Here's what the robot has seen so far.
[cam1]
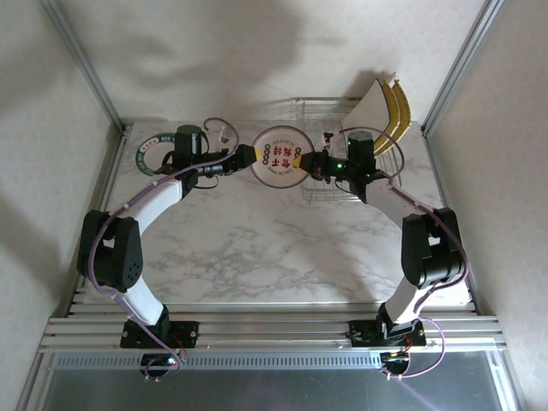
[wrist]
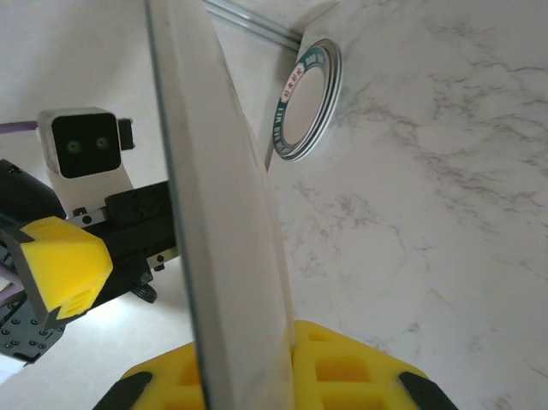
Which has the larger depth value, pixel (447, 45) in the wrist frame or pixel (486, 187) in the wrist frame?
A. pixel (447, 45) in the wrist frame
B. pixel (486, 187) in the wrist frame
A
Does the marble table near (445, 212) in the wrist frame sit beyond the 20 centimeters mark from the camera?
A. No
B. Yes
B
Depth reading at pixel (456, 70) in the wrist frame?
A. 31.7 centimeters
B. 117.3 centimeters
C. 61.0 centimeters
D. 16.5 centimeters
A
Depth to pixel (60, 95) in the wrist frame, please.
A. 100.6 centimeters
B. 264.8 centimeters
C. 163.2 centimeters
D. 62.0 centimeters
D
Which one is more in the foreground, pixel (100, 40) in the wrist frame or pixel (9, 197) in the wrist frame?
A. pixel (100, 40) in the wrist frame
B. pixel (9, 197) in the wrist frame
B
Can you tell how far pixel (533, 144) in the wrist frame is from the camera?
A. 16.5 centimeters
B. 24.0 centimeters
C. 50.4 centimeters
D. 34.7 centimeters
B
